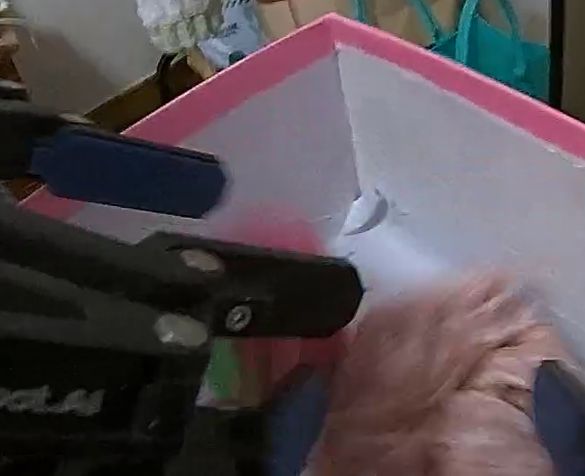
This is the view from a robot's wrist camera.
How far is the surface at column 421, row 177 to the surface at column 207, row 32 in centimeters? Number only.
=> 78
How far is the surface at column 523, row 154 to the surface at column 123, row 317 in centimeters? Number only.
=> 15
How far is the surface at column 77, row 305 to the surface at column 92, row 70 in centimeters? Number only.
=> 151
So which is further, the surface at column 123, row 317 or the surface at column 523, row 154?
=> surface at column 523, row 154
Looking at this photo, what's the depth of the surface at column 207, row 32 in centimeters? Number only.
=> 96
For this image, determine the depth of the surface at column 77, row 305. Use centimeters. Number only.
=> 9
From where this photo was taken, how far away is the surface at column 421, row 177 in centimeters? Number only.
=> 25
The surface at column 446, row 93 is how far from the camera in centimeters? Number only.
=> 21
